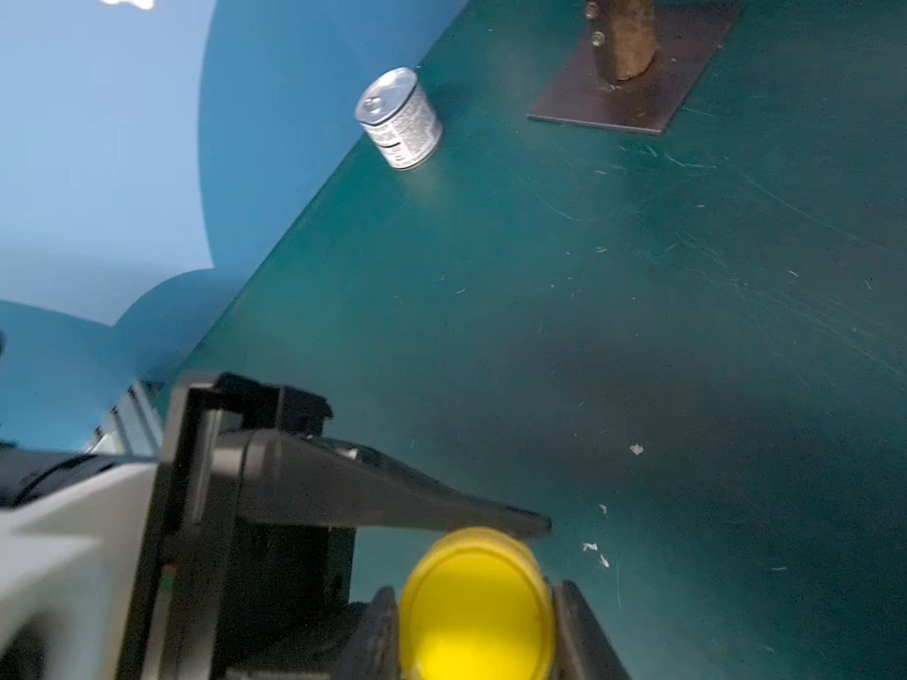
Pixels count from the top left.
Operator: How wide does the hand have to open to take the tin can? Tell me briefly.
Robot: The real width of the tin can is roughly 71mm.
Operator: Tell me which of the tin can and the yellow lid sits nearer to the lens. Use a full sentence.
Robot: Between the tin can and the yellow lid, the one more in the foreground is the yellow lid.
